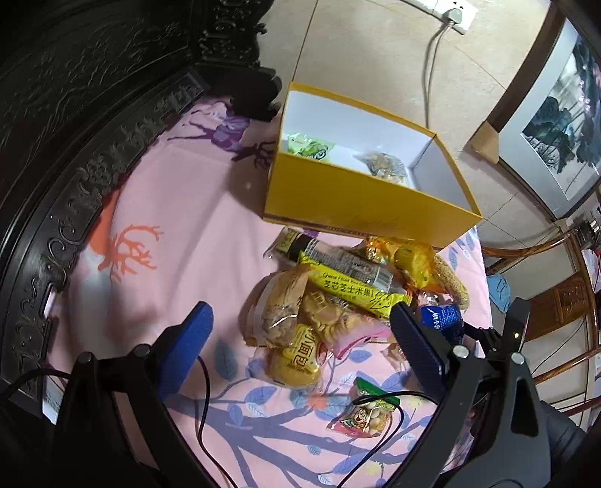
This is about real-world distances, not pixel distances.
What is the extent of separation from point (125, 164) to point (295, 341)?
30.3cm

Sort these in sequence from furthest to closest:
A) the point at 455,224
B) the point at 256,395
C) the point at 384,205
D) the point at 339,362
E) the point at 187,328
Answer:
the point at 455,224 → the point at 384,205 → the point at 339,362 → the point at 256,395 → the point at 187,328

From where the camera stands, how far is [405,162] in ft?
1.549

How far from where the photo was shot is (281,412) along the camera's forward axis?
197mm

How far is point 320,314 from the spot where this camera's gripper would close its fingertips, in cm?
10.7

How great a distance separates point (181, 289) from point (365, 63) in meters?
0.526

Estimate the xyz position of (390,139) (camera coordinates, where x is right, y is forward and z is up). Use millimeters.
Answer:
(189, 424, 208)

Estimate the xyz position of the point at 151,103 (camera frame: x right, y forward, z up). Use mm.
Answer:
(-235, 263, 215)

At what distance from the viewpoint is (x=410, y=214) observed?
0.284 m

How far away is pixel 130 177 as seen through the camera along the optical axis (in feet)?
0.893

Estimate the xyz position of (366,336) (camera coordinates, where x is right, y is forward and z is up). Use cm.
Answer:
(6.3, 20.1, -9.4)

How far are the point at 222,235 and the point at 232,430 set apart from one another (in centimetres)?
23.9

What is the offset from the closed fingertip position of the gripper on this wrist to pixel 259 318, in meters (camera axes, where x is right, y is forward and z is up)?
(-0.040, 0.087, -0.044)

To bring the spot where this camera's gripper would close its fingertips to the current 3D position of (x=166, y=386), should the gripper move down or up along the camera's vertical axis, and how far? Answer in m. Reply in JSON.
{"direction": "down", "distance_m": 0.019}

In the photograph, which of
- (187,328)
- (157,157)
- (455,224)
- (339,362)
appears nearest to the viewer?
(187,328)

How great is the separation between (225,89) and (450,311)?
0.566 metres

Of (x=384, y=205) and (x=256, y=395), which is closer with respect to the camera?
(x=256, y=395)

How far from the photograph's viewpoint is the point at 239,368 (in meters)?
0.213

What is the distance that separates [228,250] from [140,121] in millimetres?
241

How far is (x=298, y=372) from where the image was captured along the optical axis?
19.6 centimetres

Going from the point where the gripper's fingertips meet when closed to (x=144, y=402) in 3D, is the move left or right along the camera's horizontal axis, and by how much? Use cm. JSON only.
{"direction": "left", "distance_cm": 4.5}

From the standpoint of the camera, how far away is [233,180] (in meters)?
0.339

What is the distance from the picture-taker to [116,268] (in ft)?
0.678

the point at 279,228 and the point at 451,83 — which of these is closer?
the point at 279,228

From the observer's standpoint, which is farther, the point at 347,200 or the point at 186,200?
the point at 186,200

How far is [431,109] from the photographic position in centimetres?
41.8

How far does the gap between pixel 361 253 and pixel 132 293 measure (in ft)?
0.901
